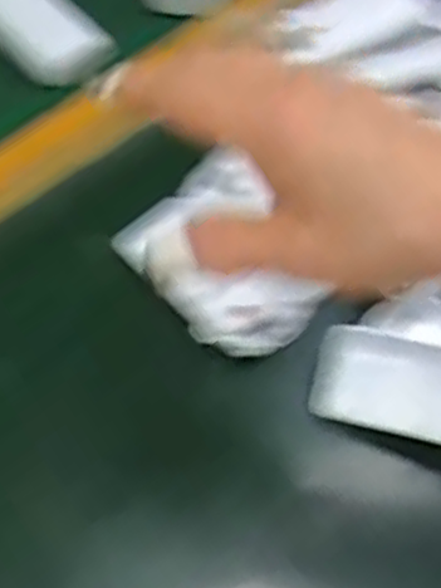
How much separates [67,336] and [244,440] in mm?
100

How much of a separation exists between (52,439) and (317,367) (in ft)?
0.433

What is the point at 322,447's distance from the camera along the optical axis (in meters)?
0.428

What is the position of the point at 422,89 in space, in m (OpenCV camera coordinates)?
(0.118, -0.119, 0.499)

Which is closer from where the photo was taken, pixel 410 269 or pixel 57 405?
pixel 410 269

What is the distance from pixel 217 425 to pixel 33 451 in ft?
0.289

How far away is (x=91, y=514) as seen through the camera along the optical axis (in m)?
0.409

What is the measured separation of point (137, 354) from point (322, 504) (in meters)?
0.113

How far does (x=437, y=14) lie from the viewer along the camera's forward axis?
54.4 cm

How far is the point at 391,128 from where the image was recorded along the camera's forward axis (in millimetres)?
249

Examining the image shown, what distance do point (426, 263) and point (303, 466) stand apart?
20.2 cm

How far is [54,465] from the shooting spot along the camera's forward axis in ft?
1.358

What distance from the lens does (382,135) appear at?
0.815 ft

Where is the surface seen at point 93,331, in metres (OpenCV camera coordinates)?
(-0.062, 0.018, 0.429)

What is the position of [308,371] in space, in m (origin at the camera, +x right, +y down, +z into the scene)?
(0.043, 0.037, 0.431)

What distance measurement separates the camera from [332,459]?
42.9cm

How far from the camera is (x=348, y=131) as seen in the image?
0.248m

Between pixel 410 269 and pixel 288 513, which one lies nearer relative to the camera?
pixel 410 269

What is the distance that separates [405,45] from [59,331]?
0.925 feet

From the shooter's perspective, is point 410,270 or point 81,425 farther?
point 81,425

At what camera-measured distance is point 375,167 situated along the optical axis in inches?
9.65
